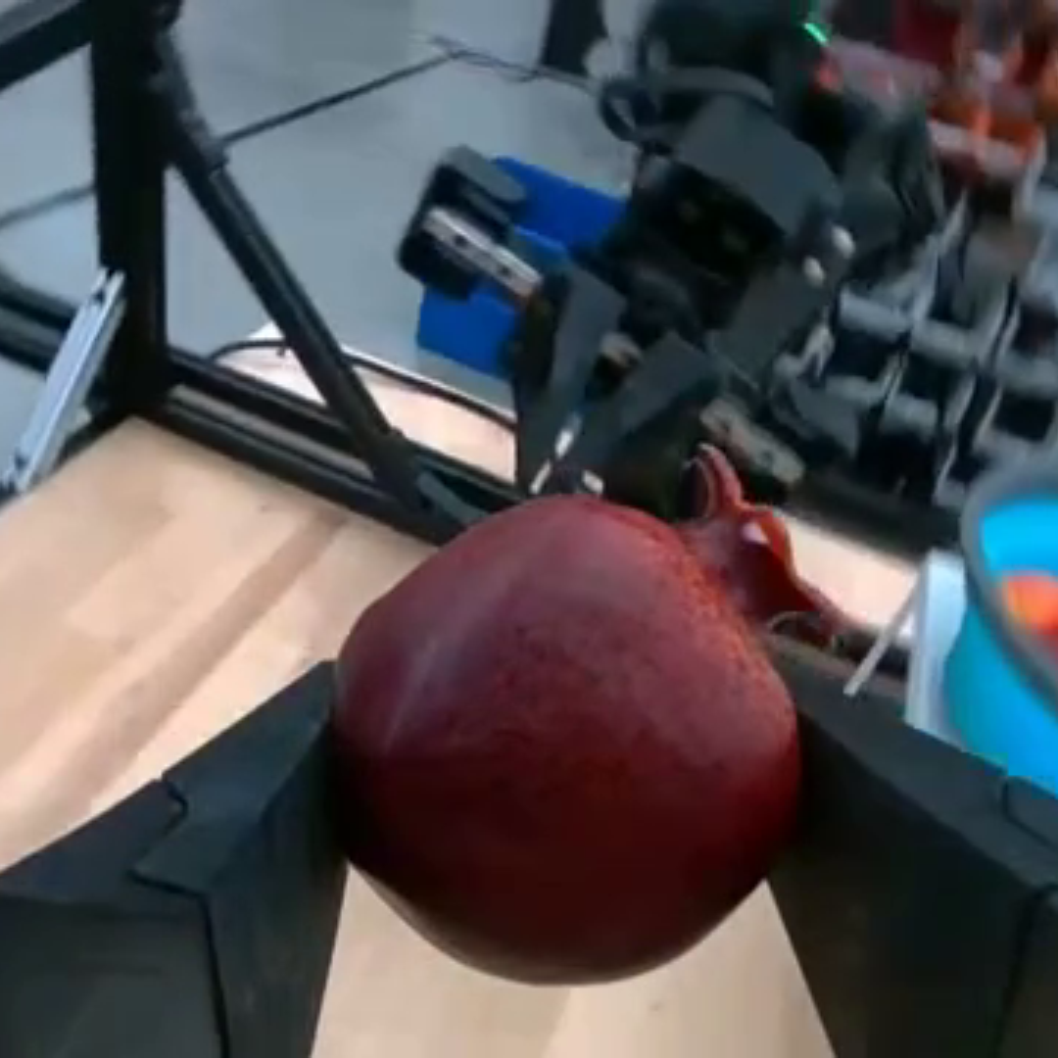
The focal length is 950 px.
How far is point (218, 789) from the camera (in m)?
0.072
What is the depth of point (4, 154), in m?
2.931
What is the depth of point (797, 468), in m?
0.359
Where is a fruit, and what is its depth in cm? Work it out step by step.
Pixel: (565, 718)
Endpoints: (445, 547), (739, 900)
Size in pixels = sqrt((739 - 445)**2 + (900 - 547)**2) = 459 px
Real size ~ 3.9 cm
Depth = focal length * real size / size in pixels = 950 * 3.9 / 459 = 8.1 cm
